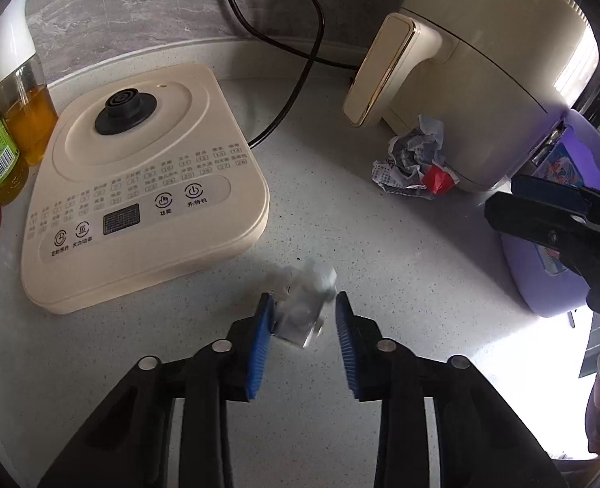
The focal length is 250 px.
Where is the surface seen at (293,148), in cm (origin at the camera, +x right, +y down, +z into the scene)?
(-0.6, -7.9, 19.7)

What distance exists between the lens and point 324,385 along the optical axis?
0.393 feet

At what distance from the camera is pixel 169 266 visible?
0.347 feet

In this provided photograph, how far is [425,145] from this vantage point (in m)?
0.160

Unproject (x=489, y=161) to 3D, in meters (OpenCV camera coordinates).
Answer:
(0.176, -0.075, 0.173)

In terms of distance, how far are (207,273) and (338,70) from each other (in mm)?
301

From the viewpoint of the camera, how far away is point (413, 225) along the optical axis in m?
0.186

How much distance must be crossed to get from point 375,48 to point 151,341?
250mm

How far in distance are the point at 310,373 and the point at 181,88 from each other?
23.8 cm

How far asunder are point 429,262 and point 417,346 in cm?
6.6

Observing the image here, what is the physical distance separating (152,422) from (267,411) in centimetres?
7.5

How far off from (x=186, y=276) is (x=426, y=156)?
0.595 feet

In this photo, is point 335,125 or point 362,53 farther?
point 362,53

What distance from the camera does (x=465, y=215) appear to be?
21.1 cm

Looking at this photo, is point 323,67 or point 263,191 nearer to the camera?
point 263,191

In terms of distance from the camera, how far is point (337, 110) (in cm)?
24.1

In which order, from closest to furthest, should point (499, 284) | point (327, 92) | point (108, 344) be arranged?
1. point (108, 344)
2. point (499, 284)
3. point (327, 92)

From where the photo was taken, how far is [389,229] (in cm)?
17.8

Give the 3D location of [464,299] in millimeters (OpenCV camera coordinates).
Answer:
(131, 45, 165)

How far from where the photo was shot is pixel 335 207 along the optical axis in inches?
6.96

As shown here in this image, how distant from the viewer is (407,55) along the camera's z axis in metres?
0.131

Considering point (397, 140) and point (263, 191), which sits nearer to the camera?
point (263, 191)

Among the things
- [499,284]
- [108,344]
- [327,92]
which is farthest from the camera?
[327,92]
